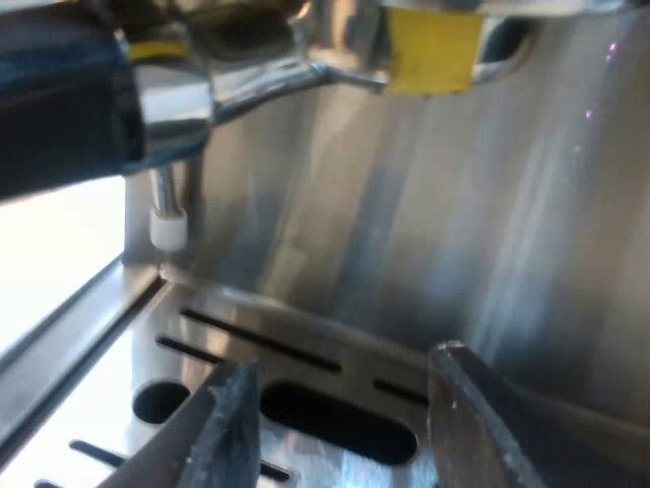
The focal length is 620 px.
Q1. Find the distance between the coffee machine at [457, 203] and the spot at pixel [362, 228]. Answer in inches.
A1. approx. 1.4 inches

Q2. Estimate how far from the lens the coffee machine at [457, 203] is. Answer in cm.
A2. approx. 19.5 centimetres

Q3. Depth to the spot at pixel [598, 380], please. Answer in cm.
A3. approx. 21.4 centimetres

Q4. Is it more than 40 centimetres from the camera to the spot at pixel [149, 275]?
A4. no

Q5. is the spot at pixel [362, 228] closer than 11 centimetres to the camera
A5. no

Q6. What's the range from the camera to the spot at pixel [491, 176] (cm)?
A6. approx. 18.7 centimetres

